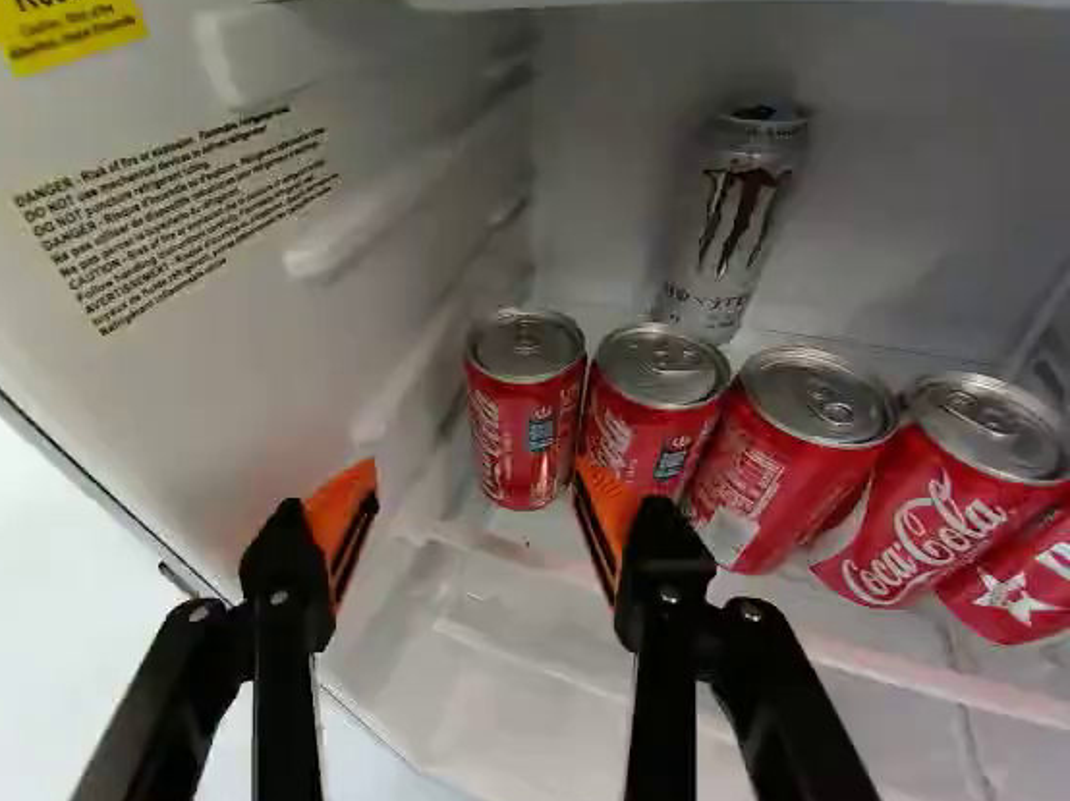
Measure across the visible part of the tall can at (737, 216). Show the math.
Physical size: about 6.4 cm
Edges: (676, 194), (776, 231)
Apparent size = sqrt((776 - 676)^2 + (231 - 194)^2) = 107 px
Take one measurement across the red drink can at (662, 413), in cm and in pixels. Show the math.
Physical size: about 5.2 cm
Edges: (590, 383), (709, 433)
Apparent size = sqrt((709 - 590)^2 + (433 - 383)^2) = 129 px
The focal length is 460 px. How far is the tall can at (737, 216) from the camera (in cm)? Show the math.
Depth = focal length * physical size / apparent size = 460 * 6.4 / 107 = 27.5 cm
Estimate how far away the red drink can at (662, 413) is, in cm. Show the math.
Depth = focal length * physical size / apparent size = 460 * 5.2 / 129 = 18.5 cm
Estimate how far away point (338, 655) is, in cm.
24.7
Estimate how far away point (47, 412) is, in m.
0.10
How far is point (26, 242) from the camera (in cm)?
8.5
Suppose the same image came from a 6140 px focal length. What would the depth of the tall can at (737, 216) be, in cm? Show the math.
Depth = focal length * physical size / apparent size = 6140 * 6.4 / 107 = 367.3 cm
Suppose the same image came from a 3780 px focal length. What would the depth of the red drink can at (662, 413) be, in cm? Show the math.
Depth = focal length * physical size / apparent size = 3780 * 5.2 / 129 = 152.4 cm
